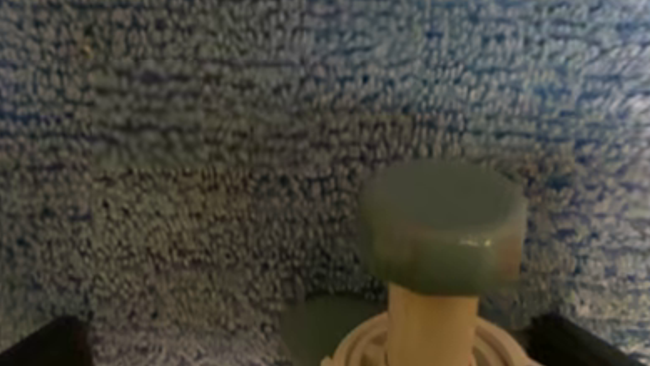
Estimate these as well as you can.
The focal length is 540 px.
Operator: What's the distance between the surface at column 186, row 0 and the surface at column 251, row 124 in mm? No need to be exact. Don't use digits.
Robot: Twenty millimetres.
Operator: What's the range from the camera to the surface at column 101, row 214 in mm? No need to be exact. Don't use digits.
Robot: Eighty-seven millimetres.
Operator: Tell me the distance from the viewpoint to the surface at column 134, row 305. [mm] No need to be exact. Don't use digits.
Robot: Ninety-four millimetres.
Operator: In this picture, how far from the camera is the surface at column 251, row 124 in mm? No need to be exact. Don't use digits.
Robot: Eighty-one millimetres.
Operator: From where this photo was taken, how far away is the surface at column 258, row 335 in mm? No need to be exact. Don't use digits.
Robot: Ninety-seven millimetres.
